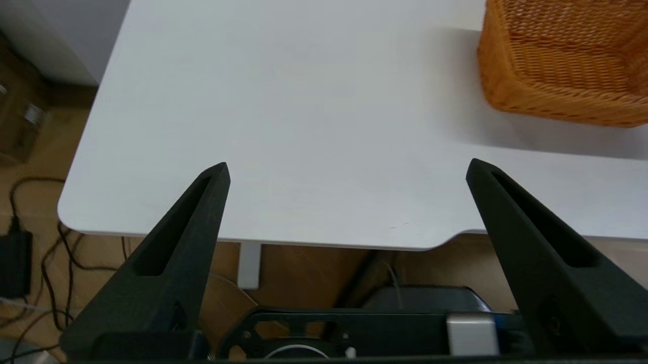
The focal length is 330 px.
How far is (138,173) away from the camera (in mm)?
360

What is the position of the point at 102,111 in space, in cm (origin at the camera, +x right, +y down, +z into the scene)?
(-26.6, -8.8, 37.9)

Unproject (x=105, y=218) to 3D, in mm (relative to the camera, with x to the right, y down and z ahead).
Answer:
(-234, 33, 338)

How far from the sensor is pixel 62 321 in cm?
87.3

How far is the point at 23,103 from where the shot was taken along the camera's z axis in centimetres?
103.0

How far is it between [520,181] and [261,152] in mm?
342

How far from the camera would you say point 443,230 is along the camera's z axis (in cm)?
39.4

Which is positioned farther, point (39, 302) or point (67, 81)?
point (67, 81)

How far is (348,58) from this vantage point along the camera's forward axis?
18.25 inches

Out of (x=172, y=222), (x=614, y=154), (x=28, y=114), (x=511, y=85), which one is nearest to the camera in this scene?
(x=172, y=222)

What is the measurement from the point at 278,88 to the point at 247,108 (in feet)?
0.166

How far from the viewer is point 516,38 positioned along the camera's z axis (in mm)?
505

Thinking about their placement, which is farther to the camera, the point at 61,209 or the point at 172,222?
the point at 61,209

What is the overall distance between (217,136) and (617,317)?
0.388 m

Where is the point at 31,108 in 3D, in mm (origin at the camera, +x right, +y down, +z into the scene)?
(-967, -254, 1052)

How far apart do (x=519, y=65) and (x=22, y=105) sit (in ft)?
4.503

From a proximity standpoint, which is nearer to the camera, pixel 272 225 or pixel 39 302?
pixel 272 225

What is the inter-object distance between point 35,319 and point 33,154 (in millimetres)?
517

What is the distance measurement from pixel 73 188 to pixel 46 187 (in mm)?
899

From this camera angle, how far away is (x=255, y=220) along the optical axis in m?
0.363

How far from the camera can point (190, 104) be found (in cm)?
40.0

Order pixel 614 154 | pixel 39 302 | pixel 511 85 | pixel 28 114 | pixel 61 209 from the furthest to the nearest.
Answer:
pixel 28 114, pixel 39 302, pixel 614 154, pixel 511 85, pixel 61 209

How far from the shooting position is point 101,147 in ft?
1.195
